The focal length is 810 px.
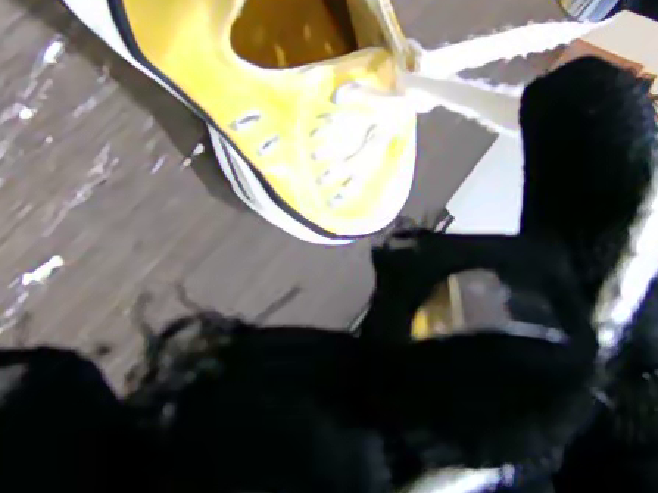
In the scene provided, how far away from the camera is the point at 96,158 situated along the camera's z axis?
0.26 meters

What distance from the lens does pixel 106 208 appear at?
0.28 meters

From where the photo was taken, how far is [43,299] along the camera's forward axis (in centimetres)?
27.2

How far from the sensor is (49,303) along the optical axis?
27.7cm

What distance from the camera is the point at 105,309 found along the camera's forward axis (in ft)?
1.02

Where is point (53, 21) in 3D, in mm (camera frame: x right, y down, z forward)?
(-73, -60, 213)

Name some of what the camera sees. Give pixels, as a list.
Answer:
- lace [646,234]

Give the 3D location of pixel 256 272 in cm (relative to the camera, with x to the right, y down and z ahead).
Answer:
(-3.8, 1.4, 42.9)

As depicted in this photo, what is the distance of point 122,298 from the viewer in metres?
0.32

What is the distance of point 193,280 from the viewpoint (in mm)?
366

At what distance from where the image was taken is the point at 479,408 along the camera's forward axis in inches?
2.84
